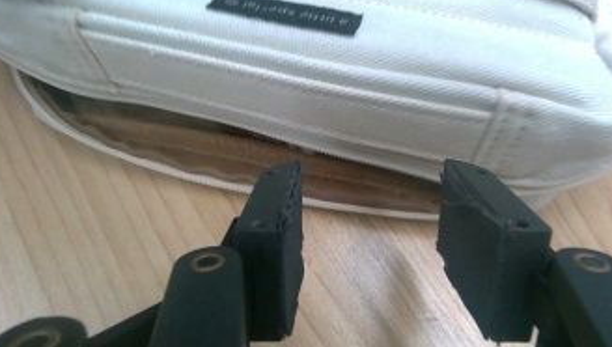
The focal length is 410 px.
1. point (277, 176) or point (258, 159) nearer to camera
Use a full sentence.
Comparing how far point (277, 176) and point (258, 159) are from the camera, the nearer is point (277, 176).
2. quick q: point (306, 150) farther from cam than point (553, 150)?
Yes.
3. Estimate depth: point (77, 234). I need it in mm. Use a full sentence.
The range from the camera to point (77, 234) is 146mm.
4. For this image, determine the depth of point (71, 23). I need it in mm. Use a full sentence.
From the viewpoint of this photo, point (71, 23) is 122mm away.
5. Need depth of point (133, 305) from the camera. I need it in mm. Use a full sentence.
Point (133, 305) sits 134mm from the camera.
